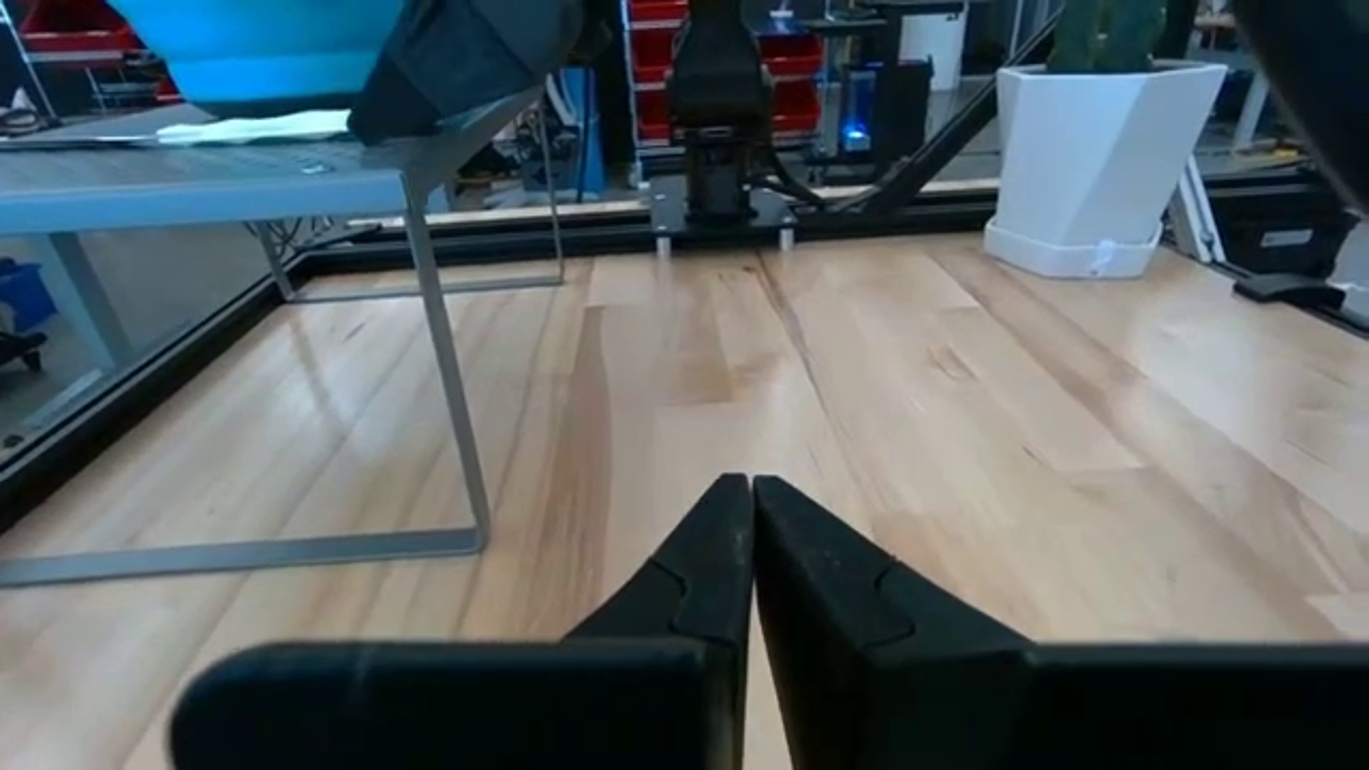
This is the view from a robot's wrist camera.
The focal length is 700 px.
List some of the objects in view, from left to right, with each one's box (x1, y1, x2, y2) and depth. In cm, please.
- bright blue bowl: [109, 0, 402, 118]; 31.3 cm
- white plant pot: [984, 62, 1226, 278]; 46.9 cm

